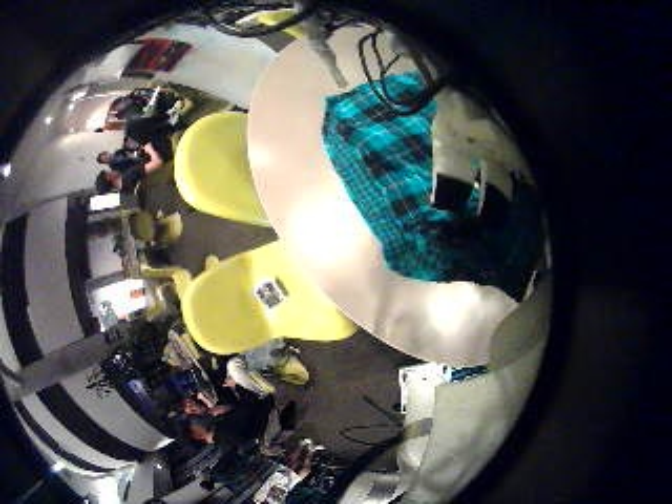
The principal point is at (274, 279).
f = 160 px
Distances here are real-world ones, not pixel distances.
(1) How long would a straight line from the spot at x=143, y=372 to the spot at x=261, y=278 be?
Solution: Straight-line distance, the spot at x=143, y=372 to the spot at x=261, y=278: 4.94 m.
(2) Measure how far the spot at x=316, y=349 and the spot at x=303, y=295 are from each other.
Solution: The spot at x=303, y=295 lies at a distance from the spot at x=316, y=349 of about 0.86 m.
(3) Next, the distance between the spot at x=137, y=299 and the spot at x=154, y=225.
Solution: The 3D distance between the spot at x=137, y=299 and the spot at x=154, y=225 comes to 3.59 m.
(4) Could you check if the spot at x=154, y=225 is closer to the camera than 4 m? True or false?
Solution: true
(5) Which one is deeper in the image, the spot at x=261, y=278 or the spot at x=311, y=204?
Solution: From the camera's viewpoint, the farther of the spot at x=311, y=204 and the spot at x=261, y=278 is the spot at x=261, y=278.
(6) What's the camera's distance to the spot at x=137, y=299?
Solution: The distance from the camera to the spot at x=137, y=299 is 3.98 m.
